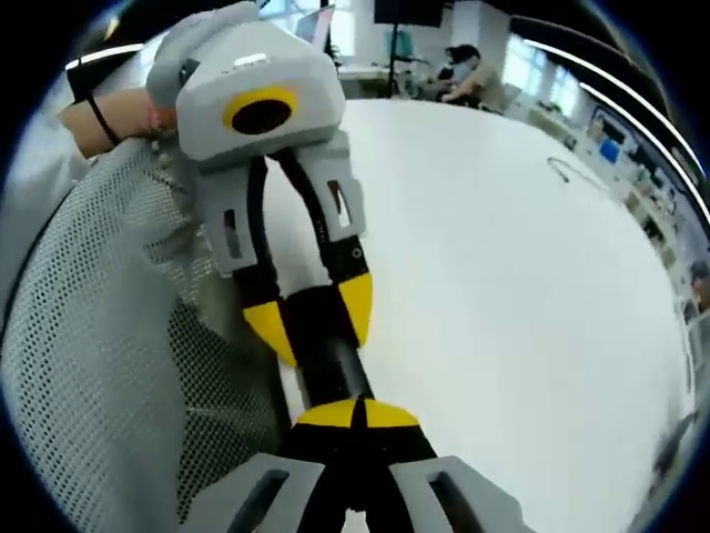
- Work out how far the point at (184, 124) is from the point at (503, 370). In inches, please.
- Approx. 9.1in
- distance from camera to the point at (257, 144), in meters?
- Approx. 0.086m
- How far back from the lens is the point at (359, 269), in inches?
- Approx. 5.0in
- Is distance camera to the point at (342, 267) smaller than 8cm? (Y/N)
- N
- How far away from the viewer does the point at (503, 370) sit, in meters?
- Approx. 0.145m
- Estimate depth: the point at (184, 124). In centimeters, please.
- Approx. 5.4cm
